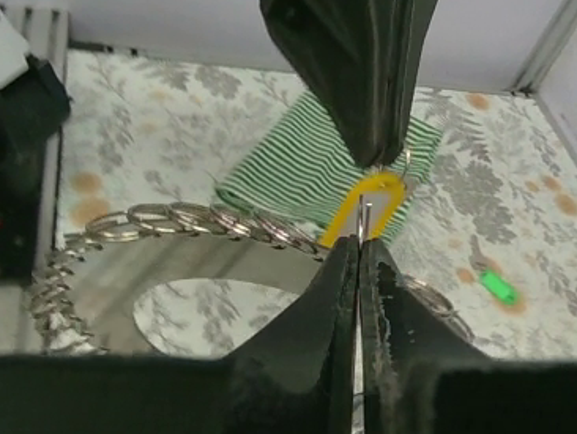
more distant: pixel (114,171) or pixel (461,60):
pixel (461,60)
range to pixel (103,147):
677 millimetres
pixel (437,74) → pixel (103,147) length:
563 millimetres
